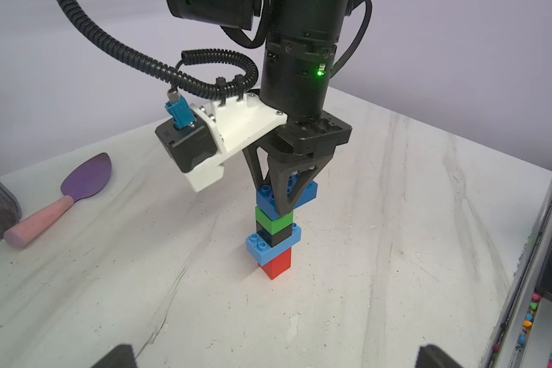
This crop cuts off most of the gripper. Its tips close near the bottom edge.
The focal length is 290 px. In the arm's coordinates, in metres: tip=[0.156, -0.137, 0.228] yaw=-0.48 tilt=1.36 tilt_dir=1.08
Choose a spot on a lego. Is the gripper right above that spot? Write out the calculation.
Lego: pixel (265, 253)
Going straight down, the gripper lands: below the picture
Error right in the picture: about -0.015 m
Error up in the picture: about 0.182 m
Picture right, in the arm's axes = (cos(yaw), sin(yaw)) = (cos(-0.48), sin(-0.48)) = (0.887, -0.462)
Picture up, in the arm's axes = (-sin(yaw), cos(yaw)) = (0.462, 0.887)
Move = error right * picture right + error up * picture up = -0.015 * (0.887, -0.462) + 0.182 * (0.462, 0.887) = (0.071, 0.168) m
Goal = tip + move = (0.156, -0.137) + (0.071, 0.168) = (0.227, 0.031) m
Length of the move = sqrt(0.071^2 + 0.168^2) = 0.182 m
Lined up (within 0.02 m)? 0.182 >= 0.02, so no
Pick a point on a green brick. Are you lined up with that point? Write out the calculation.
Green brick: pixel (273, 226)
Going straight down, the gripper lands: below the picture
Error right in the picture: about -0.005 m
Error up in the picture: about 0.183 m
Picture right, in the arm's axes = (cos(yaw), sin(yaw)) = (cos(-0.48), sin(-0.48)) = (0.887, -0.462)
Picture up, in the arm's axes = (-sin(yaw), cos(yaw)) = (0.462, 0.887)
Move = error right * picture right + error up * picture up = -0.005 * (0.887, -0.462) + 0.183 * (0.462, 0.887) = (0.080, 0.165) m
Goal = tip + move = (0.156, -0.137) + (0.080, 0.165) = (0.236, 0.028) m
Length of the move = sqrt(0.080^2 + 0.165^2) = 0.183 m
Lined up (within 0.02 m)? 0.183 >= 0.02, so no
